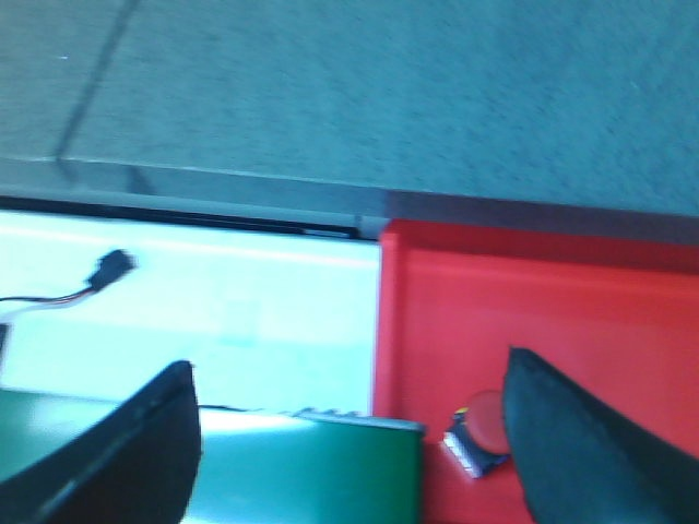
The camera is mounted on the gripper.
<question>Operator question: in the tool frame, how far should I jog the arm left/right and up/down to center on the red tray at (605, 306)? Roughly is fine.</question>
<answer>You'd move 8 inches to the right and 5 inches down.</answer>
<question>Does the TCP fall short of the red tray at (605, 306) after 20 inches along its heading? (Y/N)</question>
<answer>N</answer>
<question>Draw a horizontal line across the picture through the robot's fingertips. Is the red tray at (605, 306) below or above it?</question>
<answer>In the picture, the red tray at (605, 306) is above the robot's fingertips.</answer>
